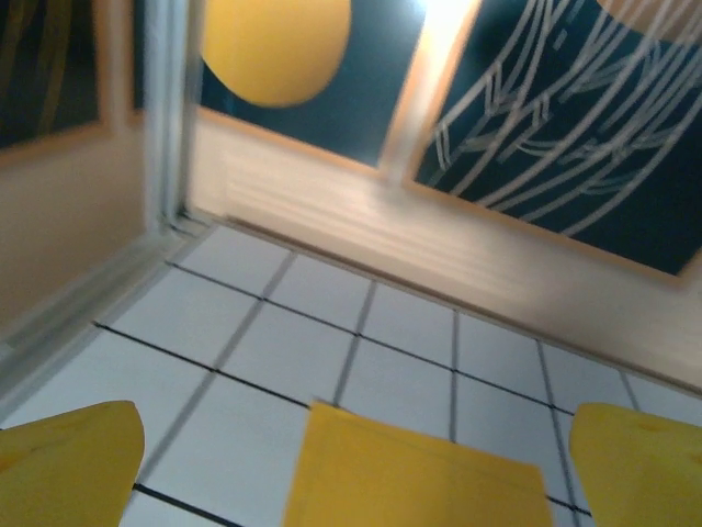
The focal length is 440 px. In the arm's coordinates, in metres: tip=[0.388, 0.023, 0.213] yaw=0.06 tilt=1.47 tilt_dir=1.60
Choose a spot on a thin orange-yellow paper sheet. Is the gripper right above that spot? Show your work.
Thin orange-yellow paper sheet: pixel (369, 472)
Spot straight below the gripper: below the picture
Offset right in the picture ≈ 0.069 m
Offset up in the picture ≈ 0.121 m
Picture right, in the arm's axes = (cos(yaw), sin(yaw)) = (cos(0.06), sin(0.06)) = (0.998, 0.060)
Picture up, in the arm's axes = (-sin(yaw), cos(yaw)) = (-0.060, 0.998)
Move = offset right · picture right + offset up · picture up = 0.069 · (0.998, 0.060) + 0.121 · (-0.060, 0.998) = (0.062, 0.125) m
Target = tip + move = (0.388, 0.023) + (0.062, 0.125) = (0.450, 0.148) m
Length of the move = √(0.062² + 0.125²) = 0.140 m
Lined up (within 0.02 m)? 0.140 ≥ 0.02, so no
